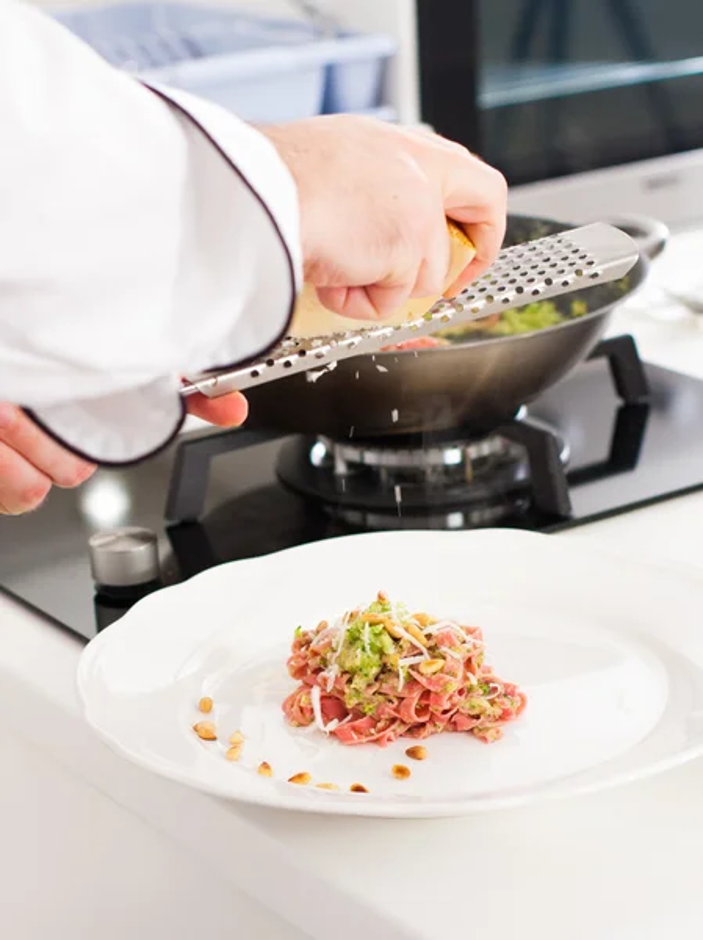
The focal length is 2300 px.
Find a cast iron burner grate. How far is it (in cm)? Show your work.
Position in the image: (420, 467)
Edge pixels: (171, 500), (636, 439)
Apparent size = sqrt((636 - 171)**2 + (500 - 439)**2) = 469 px
Real size ~ 26.7 cm
Distance = focal length * real size / apparent size = 2300 * 26.7 / 469 = 130.9 cm
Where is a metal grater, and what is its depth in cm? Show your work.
Position in the image: (476, 301)
Edge pixels: (185, 395), (633, 242)
Apparent size = sqrt((633 - 185)**2 + (395 - 242)**2) = 473 px
Real size ~ 21.8 cm
Distance = focal length * real size / apparent size = 2300 * 21.8 / 473 = 106.0 cm
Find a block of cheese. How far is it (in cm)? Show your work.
Position in the image: (409, 310)
Edge pixels: (290, 334), (475, 254)
Apparent size = sqrt((475 - 290)**2 + (334 - 254)**2) = 202 px
Real size ~ 8.5 cm
Distance = focal length * real size / apparent size = 2300 * 8.5 / 202 = 96.8 cm
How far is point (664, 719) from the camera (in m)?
0.989
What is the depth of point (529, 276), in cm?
106.6
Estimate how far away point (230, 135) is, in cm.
81.1
